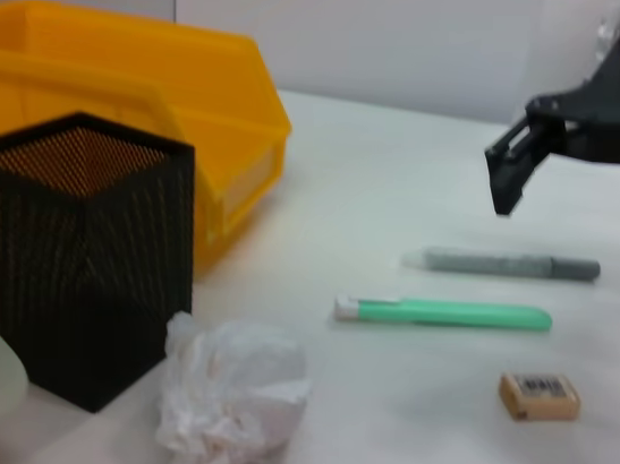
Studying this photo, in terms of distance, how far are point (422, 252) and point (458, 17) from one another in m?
0.377

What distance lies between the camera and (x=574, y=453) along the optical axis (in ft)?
1.041

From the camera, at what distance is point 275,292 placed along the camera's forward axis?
0.416 meters

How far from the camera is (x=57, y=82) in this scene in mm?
383

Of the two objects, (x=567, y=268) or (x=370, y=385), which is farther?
(x=567, y=268)

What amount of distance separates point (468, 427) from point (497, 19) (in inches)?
21.33

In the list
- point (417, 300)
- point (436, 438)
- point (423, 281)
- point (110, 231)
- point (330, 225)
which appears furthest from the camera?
point (330, 225)

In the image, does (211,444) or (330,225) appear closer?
(211,444)

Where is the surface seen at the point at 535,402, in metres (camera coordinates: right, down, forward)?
(0.107, 0.081, 0.328)

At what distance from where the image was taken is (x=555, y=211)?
0.567 metres

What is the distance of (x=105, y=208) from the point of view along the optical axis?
0.270m

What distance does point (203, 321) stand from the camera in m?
0.382

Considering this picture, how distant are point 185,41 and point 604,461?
1.211 ft

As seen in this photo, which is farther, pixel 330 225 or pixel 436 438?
pixel 330 225

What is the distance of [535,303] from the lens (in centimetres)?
43.3

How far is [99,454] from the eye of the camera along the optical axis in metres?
0.290

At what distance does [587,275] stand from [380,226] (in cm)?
14.5

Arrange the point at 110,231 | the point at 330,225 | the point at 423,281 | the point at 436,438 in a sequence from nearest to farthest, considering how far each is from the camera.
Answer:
the point at 110,231
the point at 436,438
the point at 423,281
the point at 330,225

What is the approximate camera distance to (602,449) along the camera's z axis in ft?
1.055

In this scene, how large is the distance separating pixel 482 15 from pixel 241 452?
60.2cm

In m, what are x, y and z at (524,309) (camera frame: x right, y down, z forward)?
(0.125, 0.045, 0.405)

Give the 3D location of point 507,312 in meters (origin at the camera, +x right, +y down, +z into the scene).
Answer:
(0.114, 0.047, 0.400)

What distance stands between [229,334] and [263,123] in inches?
9.32
